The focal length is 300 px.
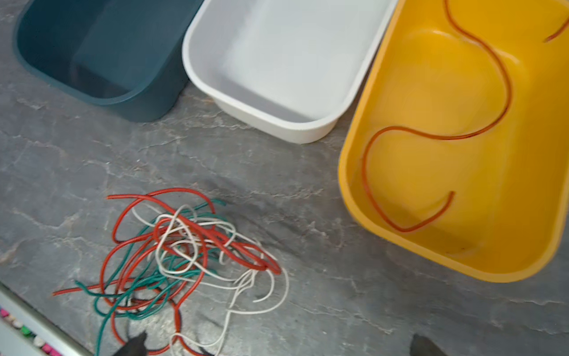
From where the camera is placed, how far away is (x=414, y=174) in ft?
0.970

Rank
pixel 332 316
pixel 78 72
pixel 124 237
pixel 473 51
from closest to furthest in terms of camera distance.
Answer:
pixel 332 316 < pixel 124 237 < pixel 473 51 < pixel 78 72

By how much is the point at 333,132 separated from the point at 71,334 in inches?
12.44

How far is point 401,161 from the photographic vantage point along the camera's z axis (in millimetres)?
299

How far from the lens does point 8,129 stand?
33.8 cm

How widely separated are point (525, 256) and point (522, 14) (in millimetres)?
210

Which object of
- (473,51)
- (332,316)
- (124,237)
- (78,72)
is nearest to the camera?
(332,316)

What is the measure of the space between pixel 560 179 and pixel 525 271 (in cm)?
7.4

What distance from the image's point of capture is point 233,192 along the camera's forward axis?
30.5cm

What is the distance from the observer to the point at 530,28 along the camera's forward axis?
28.9cm

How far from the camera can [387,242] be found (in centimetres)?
28.5

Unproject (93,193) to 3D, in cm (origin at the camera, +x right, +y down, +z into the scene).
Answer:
(-20.4, 1.6, 31.4)

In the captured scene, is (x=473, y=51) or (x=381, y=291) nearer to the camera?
(x=381, y=291)

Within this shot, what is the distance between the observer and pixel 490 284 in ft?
0.891

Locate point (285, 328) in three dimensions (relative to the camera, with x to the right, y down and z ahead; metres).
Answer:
(0.001, 0.128, 0.271)

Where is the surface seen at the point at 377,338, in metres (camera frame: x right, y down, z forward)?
(0.082, 0.134, 0.266)

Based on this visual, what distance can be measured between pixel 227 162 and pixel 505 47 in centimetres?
30.6

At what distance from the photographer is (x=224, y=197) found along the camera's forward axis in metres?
0.305

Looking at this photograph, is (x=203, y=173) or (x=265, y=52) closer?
(x=203, y=173)

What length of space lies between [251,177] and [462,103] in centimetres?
22.7

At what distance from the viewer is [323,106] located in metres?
0.319

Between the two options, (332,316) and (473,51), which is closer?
(332,316)

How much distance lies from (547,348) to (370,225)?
192 mm
